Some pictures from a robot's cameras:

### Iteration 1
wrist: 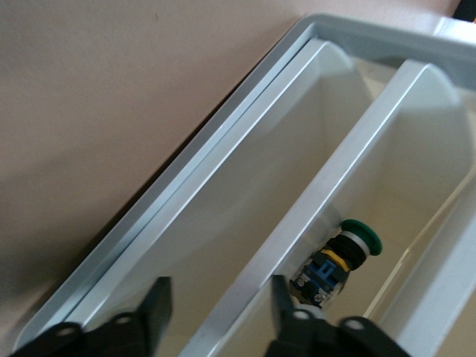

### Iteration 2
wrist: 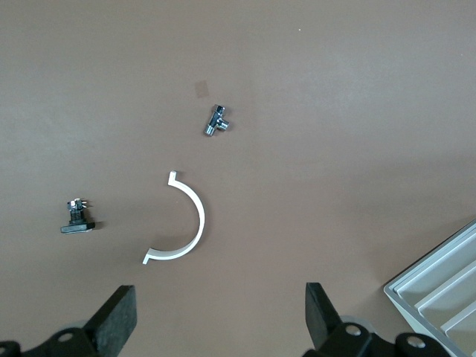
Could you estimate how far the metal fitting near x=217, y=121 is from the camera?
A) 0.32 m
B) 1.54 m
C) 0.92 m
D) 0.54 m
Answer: D
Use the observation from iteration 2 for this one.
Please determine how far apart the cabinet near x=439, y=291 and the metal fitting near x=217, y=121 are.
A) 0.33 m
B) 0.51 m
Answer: B
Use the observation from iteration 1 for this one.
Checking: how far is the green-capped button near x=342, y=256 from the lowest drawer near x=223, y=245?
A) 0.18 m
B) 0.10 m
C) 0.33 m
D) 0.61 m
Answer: B
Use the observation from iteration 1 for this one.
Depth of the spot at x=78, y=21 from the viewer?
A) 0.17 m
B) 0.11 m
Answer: B
